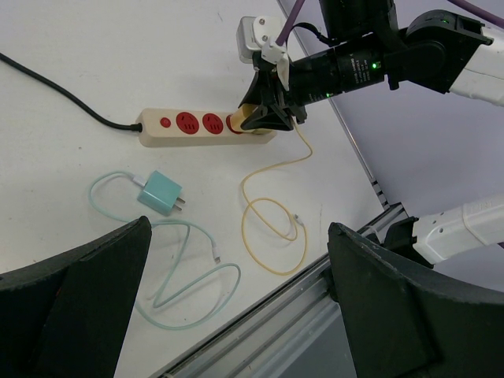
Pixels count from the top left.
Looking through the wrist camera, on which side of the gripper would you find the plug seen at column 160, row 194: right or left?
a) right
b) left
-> b
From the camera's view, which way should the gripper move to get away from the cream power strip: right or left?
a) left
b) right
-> b
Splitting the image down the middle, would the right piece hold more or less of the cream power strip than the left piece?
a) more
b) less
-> b
